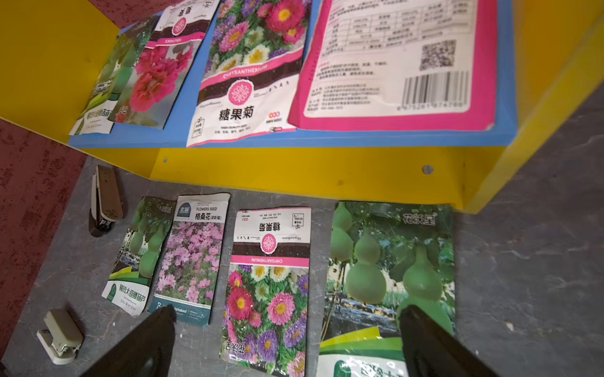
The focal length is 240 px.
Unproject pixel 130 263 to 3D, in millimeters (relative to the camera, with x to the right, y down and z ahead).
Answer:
(-298, 121, 390)

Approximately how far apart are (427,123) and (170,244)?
14.70 inches

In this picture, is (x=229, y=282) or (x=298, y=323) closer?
(x=298, y=323)

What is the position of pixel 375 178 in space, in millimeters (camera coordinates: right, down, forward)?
(80, -10, 273)

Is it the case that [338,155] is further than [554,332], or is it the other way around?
[338,155]

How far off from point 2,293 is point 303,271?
2.411ft

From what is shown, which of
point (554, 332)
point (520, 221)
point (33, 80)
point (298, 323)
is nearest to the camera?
point (554, 332)

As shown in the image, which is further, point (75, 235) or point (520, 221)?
point (75, 235)

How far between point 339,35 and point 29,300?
78.2cm

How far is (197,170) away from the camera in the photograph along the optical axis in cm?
39.2

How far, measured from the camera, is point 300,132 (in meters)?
0.165

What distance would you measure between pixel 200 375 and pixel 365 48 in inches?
14.48

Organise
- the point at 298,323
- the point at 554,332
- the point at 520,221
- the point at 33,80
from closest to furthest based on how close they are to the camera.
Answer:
the point at 554,332 < the point at 520,221 < the point at 298,323 < the point at 33,80

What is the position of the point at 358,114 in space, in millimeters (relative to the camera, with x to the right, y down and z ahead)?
(34, -43, 151)

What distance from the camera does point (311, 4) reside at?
0.201m

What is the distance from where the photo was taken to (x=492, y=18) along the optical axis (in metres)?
0.136

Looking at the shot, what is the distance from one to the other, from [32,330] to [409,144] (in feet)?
2.446

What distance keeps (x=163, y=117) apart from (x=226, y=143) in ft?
0.319

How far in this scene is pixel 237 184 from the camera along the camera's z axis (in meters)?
0.351

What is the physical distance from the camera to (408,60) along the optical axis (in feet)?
0.486

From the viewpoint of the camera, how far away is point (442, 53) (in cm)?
14.0

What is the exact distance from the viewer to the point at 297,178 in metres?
0.313

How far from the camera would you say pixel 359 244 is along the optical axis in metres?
0.267
